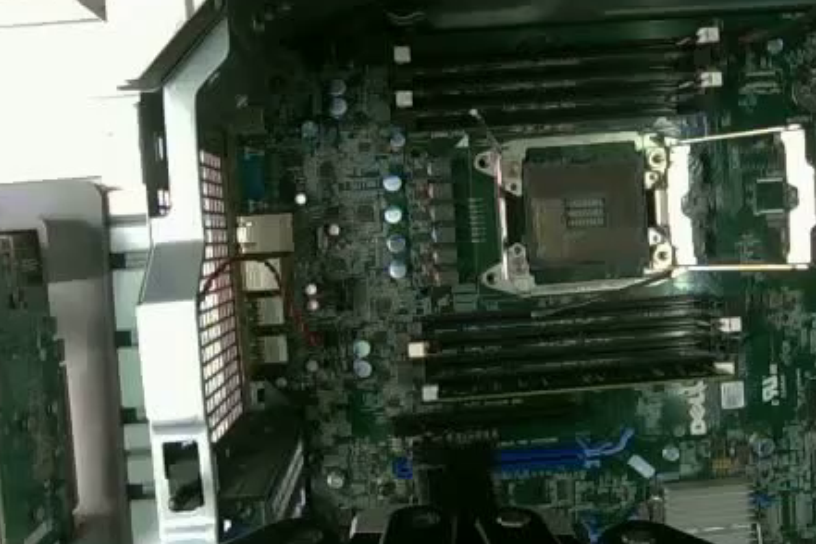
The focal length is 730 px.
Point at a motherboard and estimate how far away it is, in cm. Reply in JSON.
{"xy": [580, 252], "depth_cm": 35.1}
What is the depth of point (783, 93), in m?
0.350
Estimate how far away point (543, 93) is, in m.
0.349
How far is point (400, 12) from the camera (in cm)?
32.3
